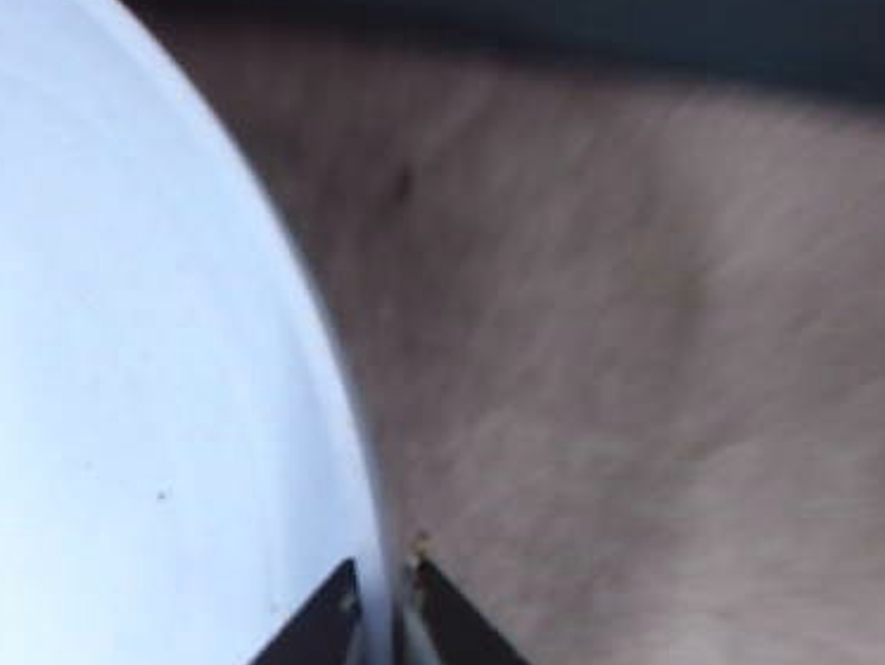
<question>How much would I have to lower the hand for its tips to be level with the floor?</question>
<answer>The tool tip's height over the floor is 7.9 cm.</answer>
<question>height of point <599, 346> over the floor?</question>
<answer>Point <599, 346> is 0.0 cm above the floor.</answer>
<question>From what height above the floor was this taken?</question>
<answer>The camera is 19.4 cm above the floor.</answer>
